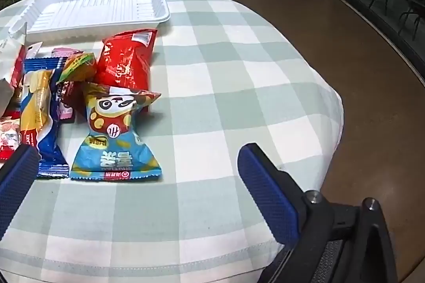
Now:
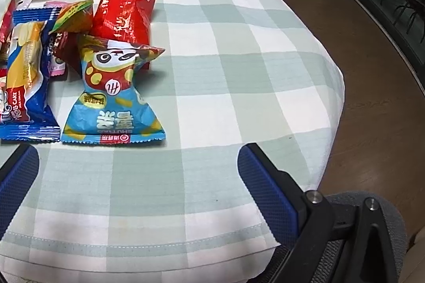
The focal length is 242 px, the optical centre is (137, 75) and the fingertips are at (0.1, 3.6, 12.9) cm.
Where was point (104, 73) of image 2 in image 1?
[105, 118]
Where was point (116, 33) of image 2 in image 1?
[117, 79]
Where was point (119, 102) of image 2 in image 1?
[119, 143]
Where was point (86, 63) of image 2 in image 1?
[90, 109]
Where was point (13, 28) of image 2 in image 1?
[25, 75]
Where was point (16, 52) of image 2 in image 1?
[28, 98]
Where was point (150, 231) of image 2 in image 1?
[148, 255]
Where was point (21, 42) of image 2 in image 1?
[32, 89]
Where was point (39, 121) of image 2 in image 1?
[50, 159]
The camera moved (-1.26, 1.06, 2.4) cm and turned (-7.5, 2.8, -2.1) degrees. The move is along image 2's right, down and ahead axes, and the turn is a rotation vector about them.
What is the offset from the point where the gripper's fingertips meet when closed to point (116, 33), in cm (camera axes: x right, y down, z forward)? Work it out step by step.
In image 1: (117, 79)
Lens distortion: too large to triangulate
Depth by eye ≈ 23.2 cm
Right of the camera = (x - centre x) × depth / focal length = (116 - 137) × 23.2 / 242 = -2.0 cm
Down from the camera = (y - centre y) × depth / focal length = (33 - 75) × 23.2 / 242 = -4.0 cm
Offset = (right, down, depth) - fingertips = (-2.0, -4.0, 23.2) - (0.1, 3.6, 12.9) = (-2.1, -7.6, 10.3) cm
Would closing now pinch that exact spot? no
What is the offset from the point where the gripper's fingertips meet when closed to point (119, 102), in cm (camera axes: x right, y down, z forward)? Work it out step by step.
In image 1: (119, 143)
Lens distortion: too large to triangulate
Depth by eye ≈ 17.4 cm
Right of the camera = (x - centre x) × depth / focal length = (119 - 137) × 17.4 / 242 = -1.3 cm
Down from the camera = (y - centre y) × depth / focal length = (102 - 75) × 17.4 / 242 = 1.9 cm
Offset = (right, down, depth) - fingertips = (-1.3, 1.9, 17.4) - (0.1, 3.6, 12.9) = (-1.4, -1.7, 4.5) cm
Would closing now pinch that exact spot? no
